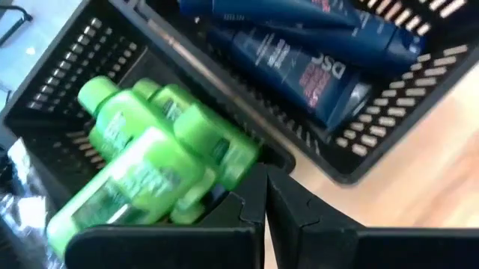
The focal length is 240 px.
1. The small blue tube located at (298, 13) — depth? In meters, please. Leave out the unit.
0.135
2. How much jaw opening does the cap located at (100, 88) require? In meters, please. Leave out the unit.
0.022
